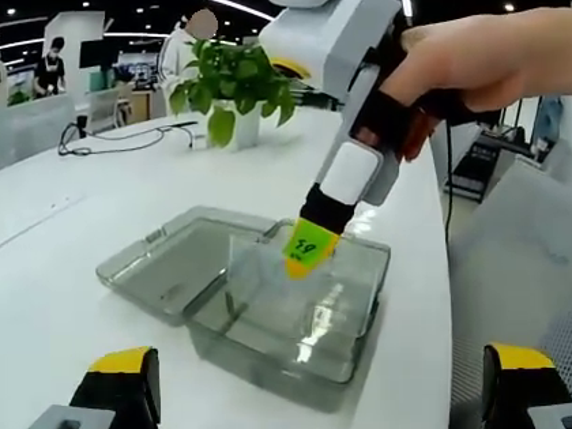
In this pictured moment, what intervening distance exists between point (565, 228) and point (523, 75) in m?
0.178

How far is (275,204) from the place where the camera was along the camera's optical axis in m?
0.440

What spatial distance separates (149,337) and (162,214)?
0.221 meters

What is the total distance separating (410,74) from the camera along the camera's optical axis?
0.389 ft

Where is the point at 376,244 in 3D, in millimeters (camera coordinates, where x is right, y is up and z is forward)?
(86, -28, 264)

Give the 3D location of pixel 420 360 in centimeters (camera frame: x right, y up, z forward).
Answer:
(10.6, -11.9, 19.3)

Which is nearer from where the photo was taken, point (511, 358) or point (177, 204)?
point (511, 358)

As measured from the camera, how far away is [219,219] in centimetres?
33.2

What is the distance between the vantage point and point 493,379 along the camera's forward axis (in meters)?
0.066

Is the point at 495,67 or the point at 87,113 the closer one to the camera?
the point at 495,67

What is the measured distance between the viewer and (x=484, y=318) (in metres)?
0.216

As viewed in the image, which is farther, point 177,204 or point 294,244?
point 177,204

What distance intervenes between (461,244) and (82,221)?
545 millimetres

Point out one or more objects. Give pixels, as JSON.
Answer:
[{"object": "clear divider", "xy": [259, 285]}]

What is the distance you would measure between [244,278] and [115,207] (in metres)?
0.309

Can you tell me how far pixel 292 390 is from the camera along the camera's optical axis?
6.75 inches

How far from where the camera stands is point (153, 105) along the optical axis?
13.503ft

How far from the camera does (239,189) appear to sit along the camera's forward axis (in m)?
0.484
